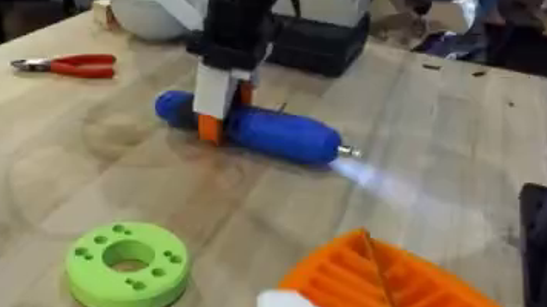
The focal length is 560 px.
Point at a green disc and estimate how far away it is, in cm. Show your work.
Pixel: (128, 263)
Edges: (66, 269), (189, 269)
Size in the image = 189 - 66 = 123 px
Real size ~ 8.6 cm
Depth = focal length * real size / size in the image = 560 * 8.6 / 123 = 39.2 cm
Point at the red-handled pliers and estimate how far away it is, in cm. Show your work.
Pixel: (89, 66)
Edges: (13, 66), (111, 66)
Size in the image = 111 - 13 = 98 px
Real size ~ 12.6 cm
Depth = focal length * real size / size in the image = 560 * 12.6 / 98 = 72.0 cm
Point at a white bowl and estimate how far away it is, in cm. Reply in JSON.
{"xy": [145, 19], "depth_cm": 81.6}
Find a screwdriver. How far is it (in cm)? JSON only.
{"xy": [291, 137], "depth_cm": 57.1}
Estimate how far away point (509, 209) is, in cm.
54.2
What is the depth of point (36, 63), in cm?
73.2
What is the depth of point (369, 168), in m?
0.589
